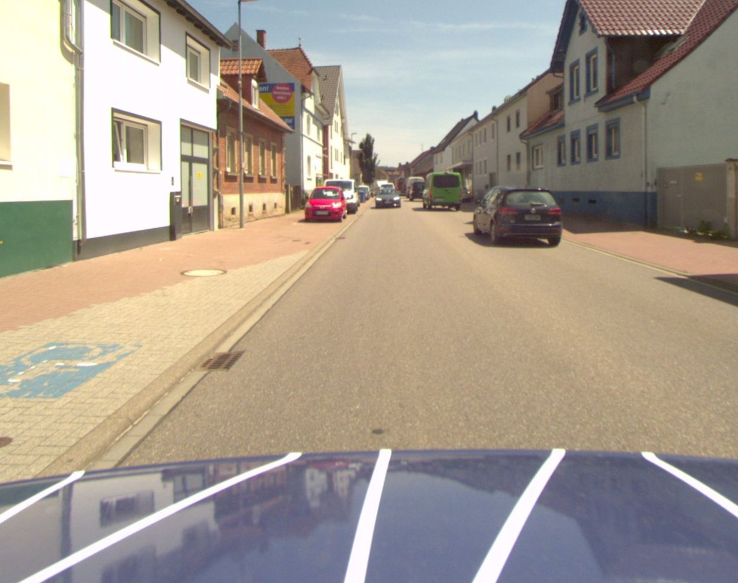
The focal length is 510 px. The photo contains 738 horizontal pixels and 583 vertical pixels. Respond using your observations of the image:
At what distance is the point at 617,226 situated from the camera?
57.3 ft

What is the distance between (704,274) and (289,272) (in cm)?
775

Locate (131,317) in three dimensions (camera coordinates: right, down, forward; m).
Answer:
(-2.99, 0.29, 6.78)

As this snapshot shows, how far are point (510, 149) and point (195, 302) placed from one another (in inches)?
1186

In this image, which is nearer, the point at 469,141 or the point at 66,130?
the point at 66,130

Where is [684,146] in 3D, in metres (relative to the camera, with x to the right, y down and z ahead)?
(9.95, -4.52, 15.22)

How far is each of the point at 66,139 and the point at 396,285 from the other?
21.8 feet

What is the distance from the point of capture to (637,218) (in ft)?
54.9

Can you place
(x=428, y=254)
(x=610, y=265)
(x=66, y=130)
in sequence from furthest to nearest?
1. (x=428, y=254)
2. (x=610, y=265)
3. (x=66, y=130)

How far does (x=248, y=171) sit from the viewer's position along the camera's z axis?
69.8 feet

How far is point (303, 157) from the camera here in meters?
31.9

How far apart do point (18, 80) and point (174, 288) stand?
4.24 m

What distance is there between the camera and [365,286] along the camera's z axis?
8.90 m

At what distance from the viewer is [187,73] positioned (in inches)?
579

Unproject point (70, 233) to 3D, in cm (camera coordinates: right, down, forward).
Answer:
(-554, -112, 969)

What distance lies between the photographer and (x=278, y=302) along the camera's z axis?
796 cm

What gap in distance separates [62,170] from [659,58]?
19209mm

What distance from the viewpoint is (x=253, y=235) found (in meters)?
17.1

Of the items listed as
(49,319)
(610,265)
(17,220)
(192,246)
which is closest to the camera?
(49,319)

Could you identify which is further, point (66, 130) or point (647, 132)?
point (647, 132)

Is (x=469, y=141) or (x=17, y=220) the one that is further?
(x=469, y=141)

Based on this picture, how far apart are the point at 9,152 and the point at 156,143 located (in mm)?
4979

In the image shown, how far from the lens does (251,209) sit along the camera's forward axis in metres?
21.5
